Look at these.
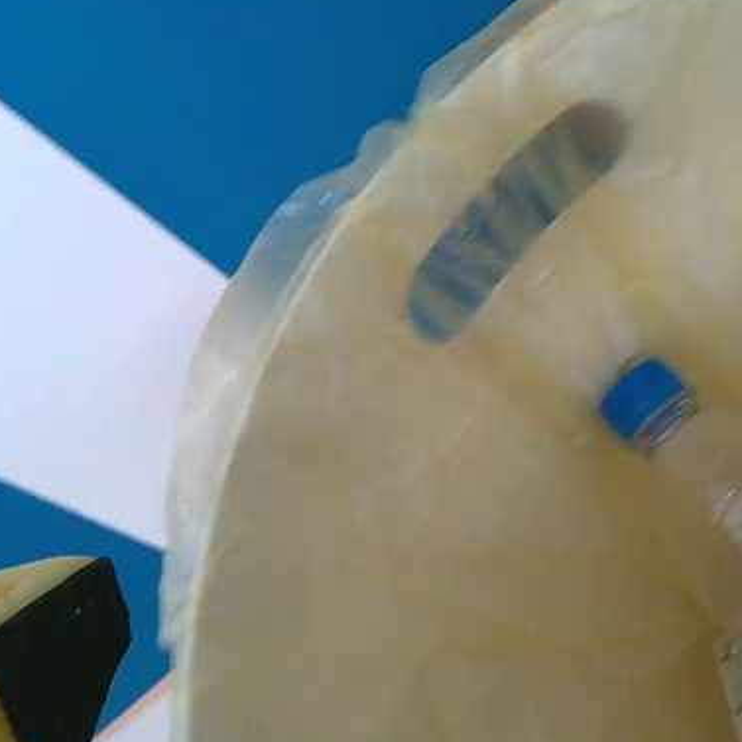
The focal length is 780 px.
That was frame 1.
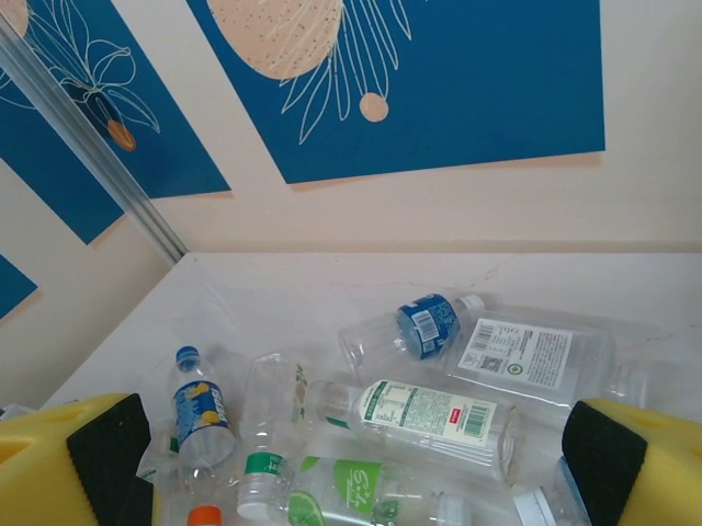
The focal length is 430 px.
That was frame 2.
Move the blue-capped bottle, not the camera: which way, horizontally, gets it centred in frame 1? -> left
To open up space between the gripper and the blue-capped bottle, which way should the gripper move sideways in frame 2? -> right
